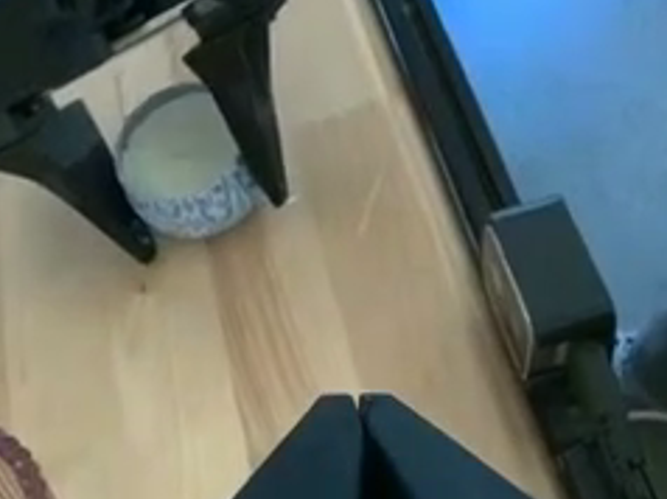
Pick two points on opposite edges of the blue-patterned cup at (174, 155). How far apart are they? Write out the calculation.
Physical size ≈ 6.5 cm
Edge pixels: (146, 98), (213, 234)
Size in the image = √((213 - 146)² + (234 - 98)²) = 152 px
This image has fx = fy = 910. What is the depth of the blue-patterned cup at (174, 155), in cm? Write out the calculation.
Depth = focal length · physical size / size in the image = 910 · 6.5 / 152 = 38.9 cm
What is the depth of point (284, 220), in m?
0.375
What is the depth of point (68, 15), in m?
0.285
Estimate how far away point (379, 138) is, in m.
0.380
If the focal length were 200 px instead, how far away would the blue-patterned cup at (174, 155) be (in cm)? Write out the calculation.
Depth = focal length · physical size / size in the image = 200 · 6.5 / 152 = 8.6 cm
